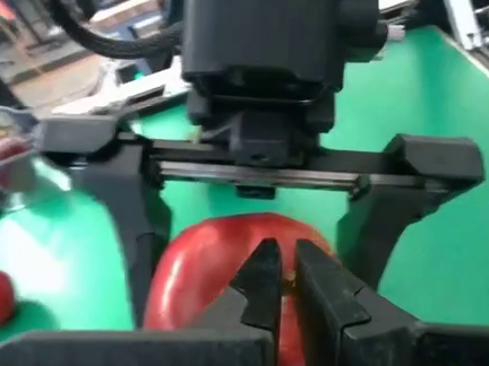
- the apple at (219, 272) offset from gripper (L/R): 2 cm to the left
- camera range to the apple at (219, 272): 13 cm
